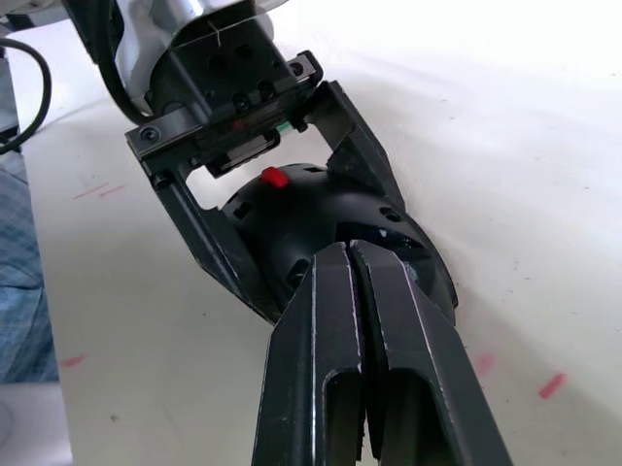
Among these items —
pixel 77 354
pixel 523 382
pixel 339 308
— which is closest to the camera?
pixel 339 308

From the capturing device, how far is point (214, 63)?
0.451ft

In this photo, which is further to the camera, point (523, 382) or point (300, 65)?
point (300, 65)

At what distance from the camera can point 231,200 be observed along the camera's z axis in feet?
0.549

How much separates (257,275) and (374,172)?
0.067m

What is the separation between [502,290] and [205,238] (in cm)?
11.4

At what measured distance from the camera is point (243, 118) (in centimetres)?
14.5

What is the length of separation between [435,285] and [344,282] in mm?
72

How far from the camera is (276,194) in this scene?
6.08 inches

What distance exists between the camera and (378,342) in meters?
0.061

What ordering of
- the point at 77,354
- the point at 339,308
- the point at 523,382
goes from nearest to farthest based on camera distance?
the point at 339,308
the point at 523,382
the point at 77,354

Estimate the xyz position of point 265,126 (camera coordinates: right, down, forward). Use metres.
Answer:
(-0.020, -0.044, 0.167)

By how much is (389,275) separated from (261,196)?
93 mm

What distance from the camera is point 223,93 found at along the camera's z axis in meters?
0.136

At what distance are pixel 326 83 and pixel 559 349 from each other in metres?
0.137

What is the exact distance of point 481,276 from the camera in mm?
153

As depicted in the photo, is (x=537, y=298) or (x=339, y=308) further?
(x=537, y=298)

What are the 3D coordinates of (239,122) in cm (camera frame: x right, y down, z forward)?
(-2.7, -4.0, 14.6)

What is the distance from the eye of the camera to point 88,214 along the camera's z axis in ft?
0.735

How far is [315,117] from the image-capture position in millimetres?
181

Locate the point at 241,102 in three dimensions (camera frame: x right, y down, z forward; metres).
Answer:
(-0.026, -0.046, 0.141)

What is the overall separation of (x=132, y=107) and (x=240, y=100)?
5.7 cm
